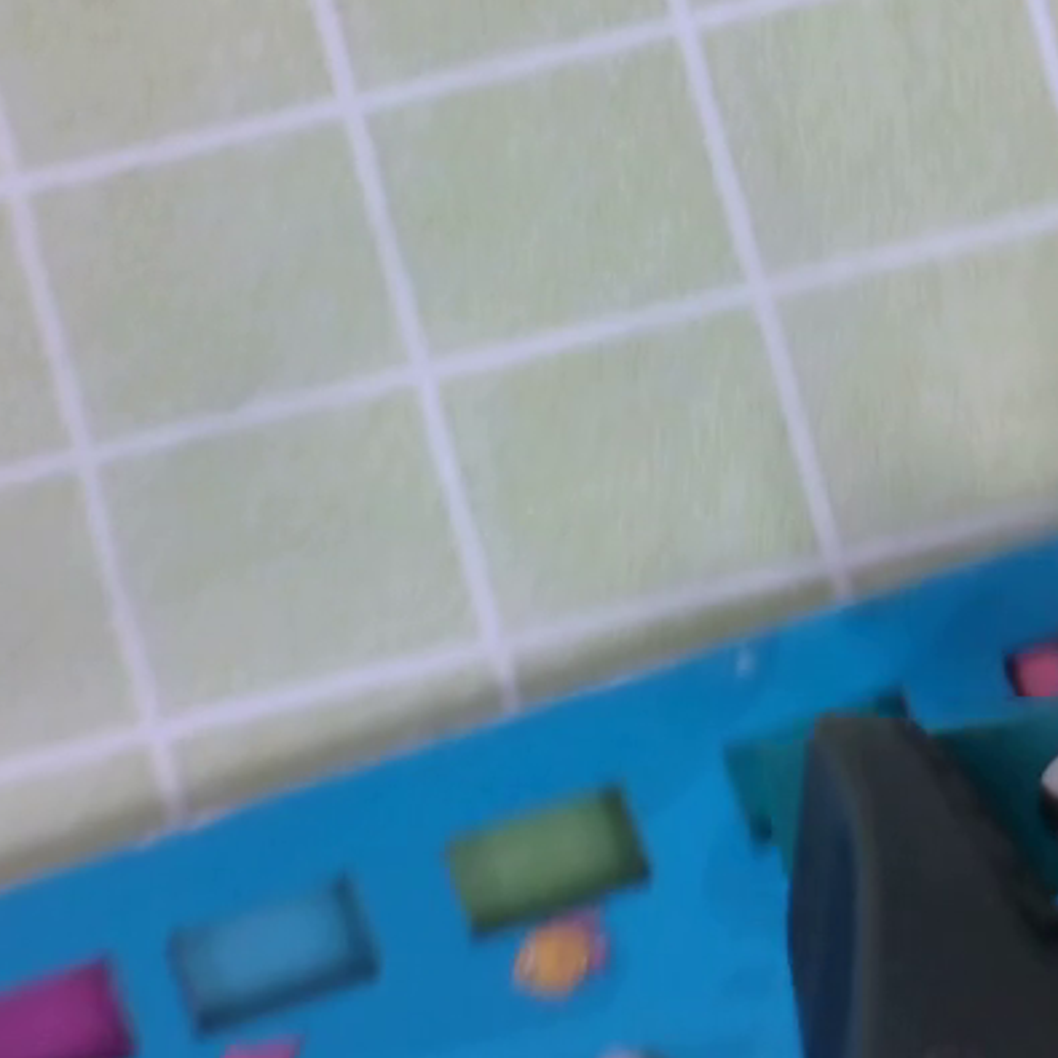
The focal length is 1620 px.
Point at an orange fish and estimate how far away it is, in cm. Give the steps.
Location: (566, 949)
Edges: (514, 980), (603, 935)
Span in the image = sqrt((603 - 514)^2 + (980 - 935)^2) = 100 px
Actual span: about 1.3 cm
Depth = focal length * actual span / span in the image = 1620 * 1.3 / 100 = 21.1 cm
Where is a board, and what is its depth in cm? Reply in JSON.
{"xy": [416, 938], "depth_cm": 21.5}
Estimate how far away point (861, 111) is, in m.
0.231
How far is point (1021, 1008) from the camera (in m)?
0.074
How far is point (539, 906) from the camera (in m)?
0.217
